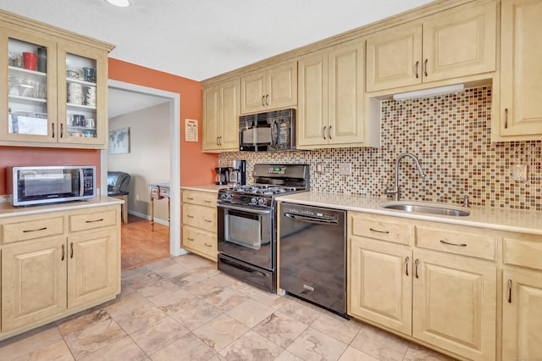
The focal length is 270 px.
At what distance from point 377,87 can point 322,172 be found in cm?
103

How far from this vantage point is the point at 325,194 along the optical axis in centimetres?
274

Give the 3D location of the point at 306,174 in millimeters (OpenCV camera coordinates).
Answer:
(383, -69, 2994)

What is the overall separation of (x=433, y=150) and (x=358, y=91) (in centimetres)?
77

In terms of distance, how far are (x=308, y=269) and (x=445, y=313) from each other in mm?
977

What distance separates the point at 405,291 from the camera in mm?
1822

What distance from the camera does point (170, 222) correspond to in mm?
3646

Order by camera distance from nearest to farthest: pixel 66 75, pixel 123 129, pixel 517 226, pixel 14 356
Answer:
pixel 517 226
pixel 14 356
pixel 66 75
pixel 123 129

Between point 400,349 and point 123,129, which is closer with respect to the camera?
point 400,349

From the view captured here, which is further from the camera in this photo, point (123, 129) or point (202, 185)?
point (123, 129)

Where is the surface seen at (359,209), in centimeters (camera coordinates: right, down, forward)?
(64, 21, 198)

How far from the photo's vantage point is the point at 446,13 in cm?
189

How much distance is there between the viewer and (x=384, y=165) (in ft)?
8.16

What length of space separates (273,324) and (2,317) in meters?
1.84

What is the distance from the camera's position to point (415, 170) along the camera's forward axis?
2.33 meters

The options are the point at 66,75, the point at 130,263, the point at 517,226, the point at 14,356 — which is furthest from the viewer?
the point at 130,263

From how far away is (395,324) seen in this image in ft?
6.13

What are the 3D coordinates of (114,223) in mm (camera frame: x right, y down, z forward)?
(-1345, 368, 2365)

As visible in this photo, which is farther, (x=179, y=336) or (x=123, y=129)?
(x=123, y=129)

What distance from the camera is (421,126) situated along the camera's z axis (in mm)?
2279

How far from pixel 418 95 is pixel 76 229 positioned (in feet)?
9.41

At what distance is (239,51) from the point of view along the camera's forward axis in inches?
108

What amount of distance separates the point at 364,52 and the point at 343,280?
1.84 m
